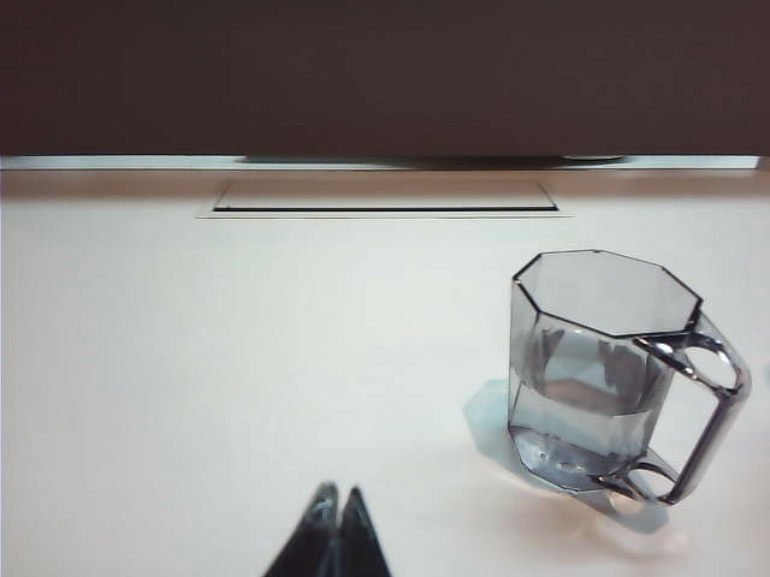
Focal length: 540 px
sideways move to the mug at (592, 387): 97 mm right
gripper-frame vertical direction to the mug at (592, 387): down
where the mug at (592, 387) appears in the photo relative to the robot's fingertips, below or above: above
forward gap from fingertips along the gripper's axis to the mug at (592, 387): 132 mm
